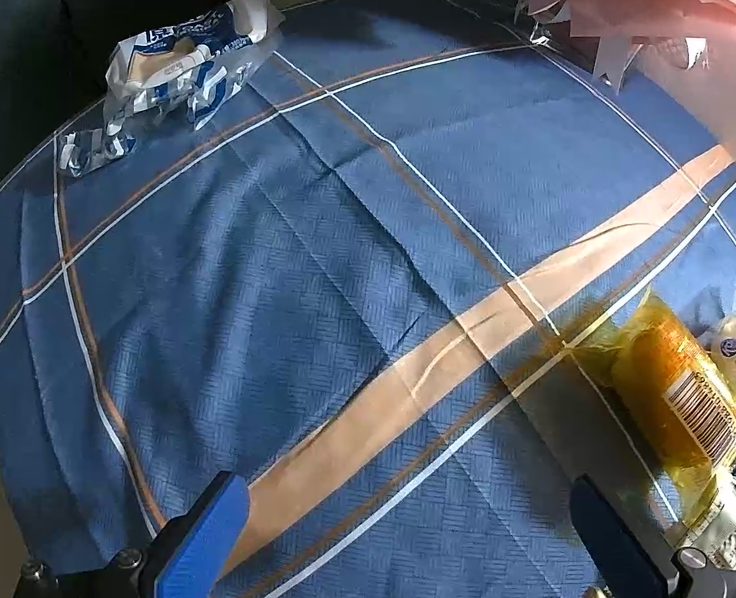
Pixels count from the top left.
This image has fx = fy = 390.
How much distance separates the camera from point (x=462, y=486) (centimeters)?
14.9 centimeters
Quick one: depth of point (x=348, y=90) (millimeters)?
263 millimeters
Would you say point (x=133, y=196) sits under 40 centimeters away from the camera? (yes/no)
yes
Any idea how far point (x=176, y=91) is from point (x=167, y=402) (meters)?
0.185 meters
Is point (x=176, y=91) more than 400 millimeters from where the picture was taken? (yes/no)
no
